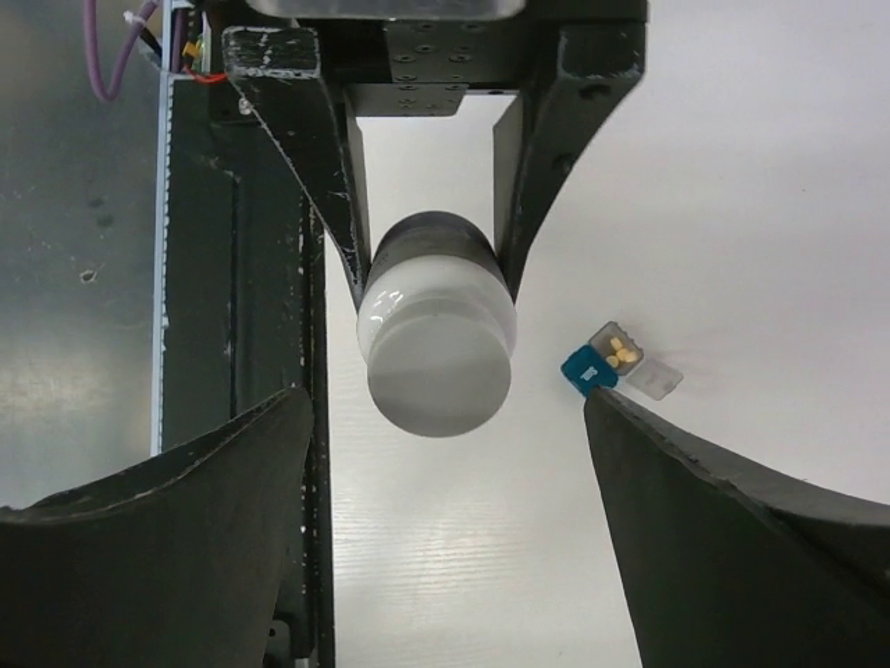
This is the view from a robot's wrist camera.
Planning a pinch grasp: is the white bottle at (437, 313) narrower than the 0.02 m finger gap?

no

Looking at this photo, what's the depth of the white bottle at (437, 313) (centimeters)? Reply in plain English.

The camera sees the white bottle at (437, 313) at a depth of 14.2 cm.

